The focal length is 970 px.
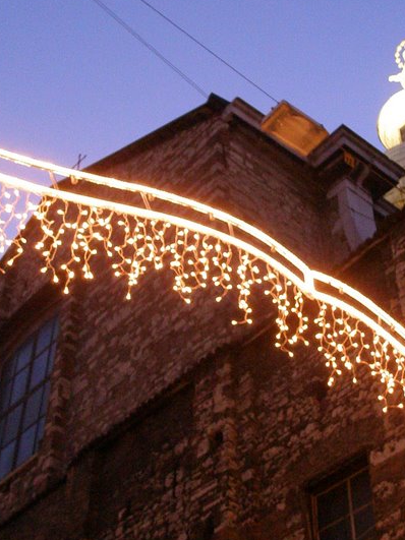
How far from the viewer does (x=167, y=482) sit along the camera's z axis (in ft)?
33.7

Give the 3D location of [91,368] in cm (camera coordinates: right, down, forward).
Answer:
(-152, 135, 1348)

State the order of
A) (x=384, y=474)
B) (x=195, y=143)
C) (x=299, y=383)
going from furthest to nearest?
(x=195, y=143), (x=299, y=383), (x=384, y=474)

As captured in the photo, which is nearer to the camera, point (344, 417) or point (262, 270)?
point (344, 417)

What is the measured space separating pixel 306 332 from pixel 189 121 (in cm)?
586

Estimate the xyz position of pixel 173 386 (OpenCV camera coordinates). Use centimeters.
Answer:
(-32, 130, 1090)

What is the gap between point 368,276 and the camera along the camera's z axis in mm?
9532

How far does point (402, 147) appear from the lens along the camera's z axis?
1499 inches

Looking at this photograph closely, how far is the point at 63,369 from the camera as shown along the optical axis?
1382 cm

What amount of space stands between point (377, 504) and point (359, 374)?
4.38 feet

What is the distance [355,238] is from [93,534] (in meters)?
5.59

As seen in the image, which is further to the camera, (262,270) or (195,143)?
(195,143)

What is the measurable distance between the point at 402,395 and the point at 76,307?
7317 millimetres

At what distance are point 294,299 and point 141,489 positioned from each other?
263cm

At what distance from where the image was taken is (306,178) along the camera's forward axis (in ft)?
48.2

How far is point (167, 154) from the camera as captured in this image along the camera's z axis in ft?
48.9

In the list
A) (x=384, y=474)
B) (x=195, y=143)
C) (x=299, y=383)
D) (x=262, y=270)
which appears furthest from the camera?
(x=195, y=143)

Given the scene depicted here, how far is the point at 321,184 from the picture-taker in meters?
14.8

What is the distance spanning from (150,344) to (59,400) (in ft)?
5.89

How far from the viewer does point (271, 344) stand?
10.2 m

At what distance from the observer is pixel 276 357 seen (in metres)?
10.0

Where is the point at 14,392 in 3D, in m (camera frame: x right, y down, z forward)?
(-2.87, 1.86, 15.18)

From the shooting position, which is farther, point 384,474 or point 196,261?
point 196,261
